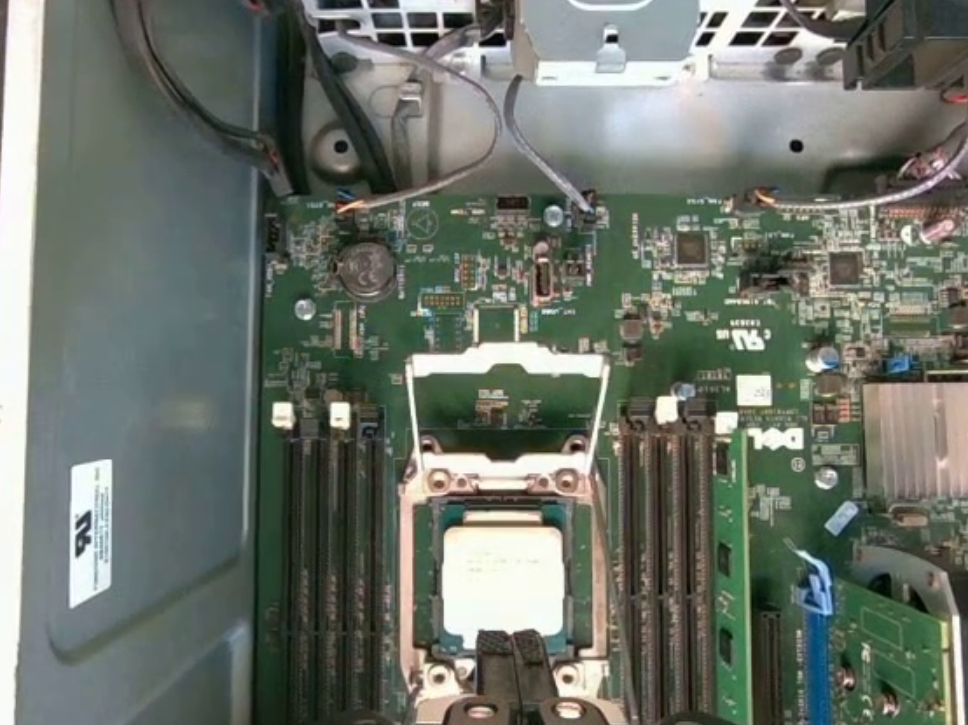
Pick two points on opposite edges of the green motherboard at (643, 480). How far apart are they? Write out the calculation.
Actual size ≈ 19.5 cm
Edge pixels: (642, 724), (645, 196)
Size in pixels = √((645 - 642)² + (724 - 196)²) = 528 px
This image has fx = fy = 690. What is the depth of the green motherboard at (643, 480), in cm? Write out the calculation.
Distance from the camera = focal length · actual size / size in pixels = 690 · 19.5 / 528 = 25.5 cm
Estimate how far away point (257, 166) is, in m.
0.225
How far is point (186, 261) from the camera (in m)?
0.202
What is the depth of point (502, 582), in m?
0.247
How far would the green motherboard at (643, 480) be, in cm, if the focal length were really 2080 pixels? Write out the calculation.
Distance from the camera = focal length · actual size / size in pixels = 2080 · 19.5 / 528 = 76.8 cm
